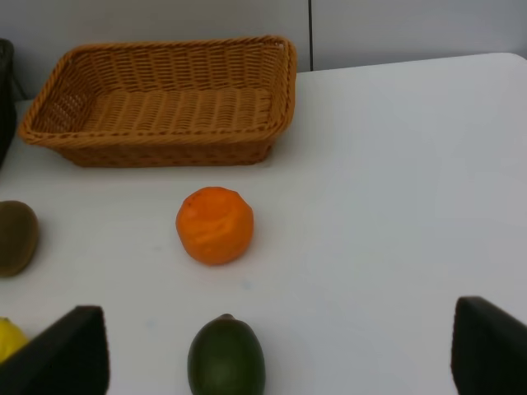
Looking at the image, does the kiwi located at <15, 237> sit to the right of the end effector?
no

